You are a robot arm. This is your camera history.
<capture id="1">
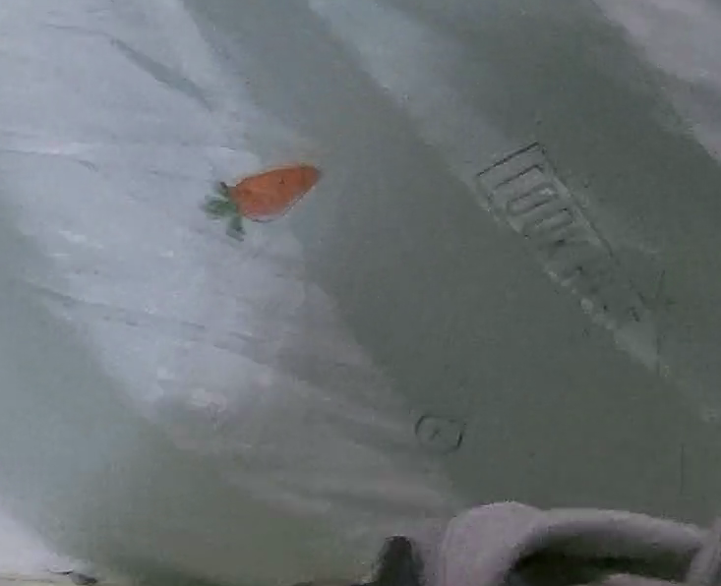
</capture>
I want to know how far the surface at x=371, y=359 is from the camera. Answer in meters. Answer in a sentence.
The camera's distance to the surface at x=371, y=359 comes out to 0.423 meters.
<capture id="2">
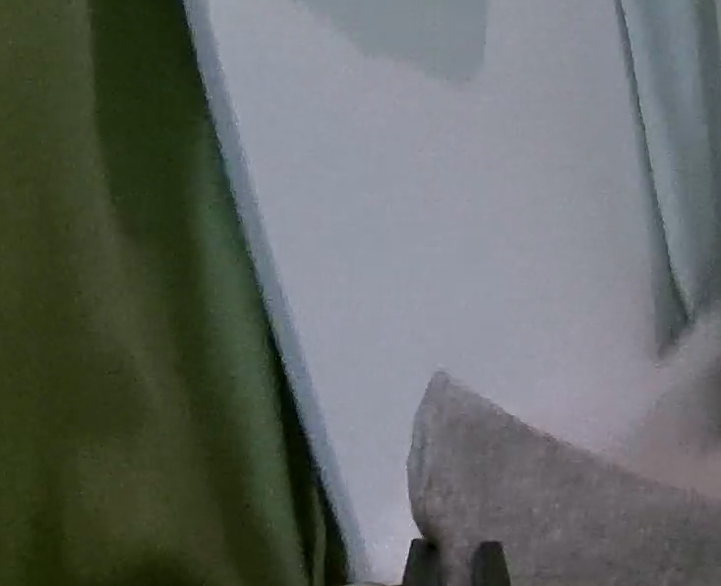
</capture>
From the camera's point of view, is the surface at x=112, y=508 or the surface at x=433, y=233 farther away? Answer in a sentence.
Ranking the surface at x=433, y=233 and the surface at x=112, y=508 by depth, the farther comes out as the surface at x=433, y=233.
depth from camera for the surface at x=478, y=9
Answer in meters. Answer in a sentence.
The surface at x=478, y=9 sits 0.393 meters from the camera.
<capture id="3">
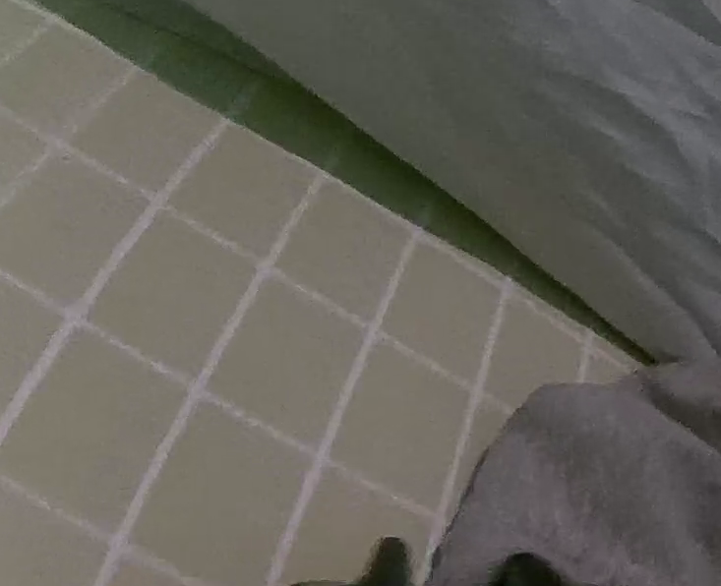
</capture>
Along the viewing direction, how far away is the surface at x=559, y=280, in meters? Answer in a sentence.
The estimated depth of the surface at x=559, y=280 from the camera is 0.272 meters.
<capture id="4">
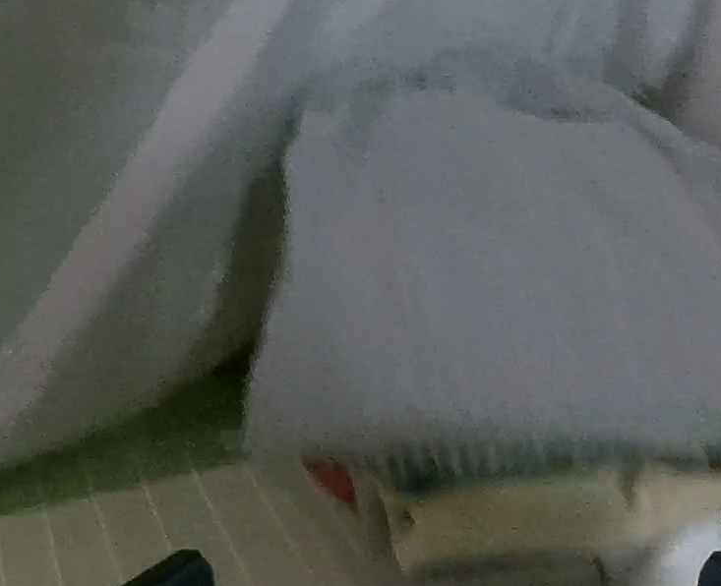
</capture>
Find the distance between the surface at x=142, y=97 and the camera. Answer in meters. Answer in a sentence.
The surface at x=142, y=97 sits 0.415 meters from the camera.
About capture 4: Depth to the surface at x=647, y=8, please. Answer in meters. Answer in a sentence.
In camera coordinates, the surface at x=647, y=8 has a depth of 0.484 meters.
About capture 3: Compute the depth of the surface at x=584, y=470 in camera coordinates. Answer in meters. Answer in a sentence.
Measured from the camera, the surface at x=584, y=470 is 0.190 meters away.
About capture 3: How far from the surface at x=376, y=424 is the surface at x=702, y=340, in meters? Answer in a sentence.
The distance separating the surface at x=702, y=340 and the surface at x=376, y=424 is roughly 0.140 meters.
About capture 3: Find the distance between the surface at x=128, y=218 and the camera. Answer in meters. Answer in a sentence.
The camera sees the surface at x=128, y=218 at a depth of 0.213 meters.
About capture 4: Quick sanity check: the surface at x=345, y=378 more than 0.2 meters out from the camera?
yes
